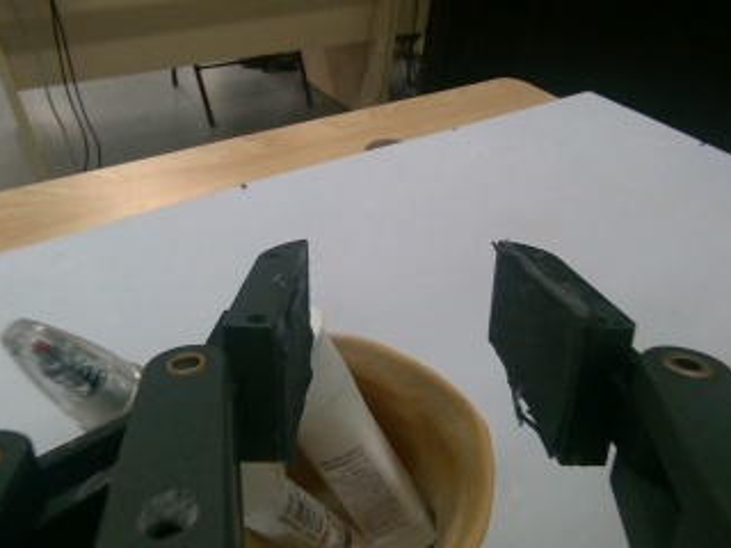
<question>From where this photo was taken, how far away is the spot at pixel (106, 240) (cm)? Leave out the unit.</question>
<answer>28.8</answer>
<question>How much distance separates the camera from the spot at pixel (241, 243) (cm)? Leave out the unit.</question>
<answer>29.7</answer>
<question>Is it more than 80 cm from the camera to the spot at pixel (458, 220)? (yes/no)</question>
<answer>No</answer>
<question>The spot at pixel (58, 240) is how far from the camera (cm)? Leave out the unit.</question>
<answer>28.5</answer>
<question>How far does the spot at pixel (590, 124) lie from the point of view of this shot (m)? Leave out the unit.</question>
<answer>0.464</answer>
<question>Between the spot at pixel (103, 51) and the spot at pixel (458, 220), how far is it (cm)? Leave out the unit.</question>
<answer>129.8</answer>
